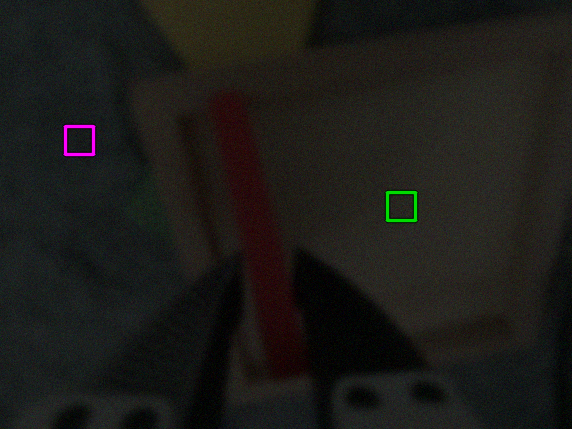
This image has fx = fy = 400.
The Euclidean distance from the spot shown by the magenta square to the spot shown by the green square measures 10 cm.
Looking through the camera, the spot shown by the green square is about 13 cm away.
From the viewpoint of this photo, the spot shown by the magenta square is 12 cm away.
